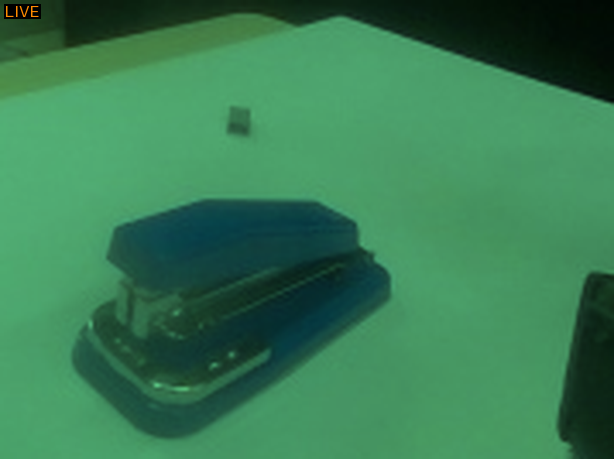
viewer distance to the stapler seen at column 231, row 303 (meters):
0.258
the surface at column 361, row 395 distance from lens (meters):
0.271
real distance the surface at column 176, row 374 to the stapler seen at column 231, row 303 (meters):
0.034
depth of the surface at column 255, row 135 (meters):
0.445
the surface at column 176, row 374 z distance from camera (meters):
0.236
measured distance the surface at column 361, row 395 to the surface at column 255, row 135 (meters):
0.214
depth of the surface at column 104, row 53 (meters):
0.581
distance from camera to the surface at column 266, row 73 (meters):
0.534
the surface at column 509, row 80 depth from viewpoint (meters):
0.602
